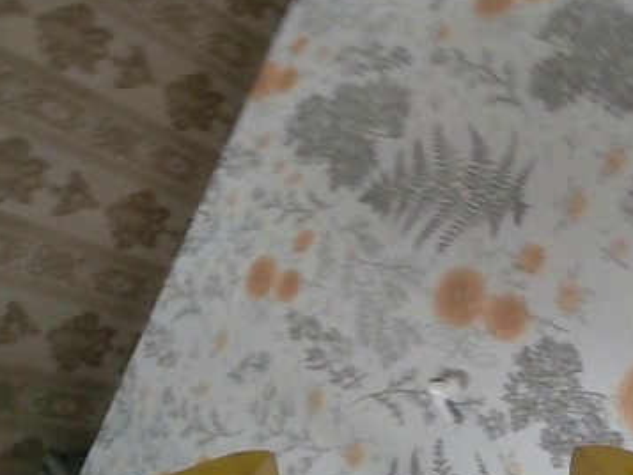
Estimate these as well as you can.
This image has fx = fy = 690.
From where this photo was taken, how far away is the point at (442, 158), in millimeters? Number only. 506
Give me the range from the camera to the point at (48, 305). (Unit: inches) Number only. 29.5
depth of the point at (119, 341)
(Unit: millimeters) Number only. 802
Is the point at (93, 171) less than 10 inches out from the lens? no
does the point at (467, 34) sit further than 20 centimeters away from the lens yes
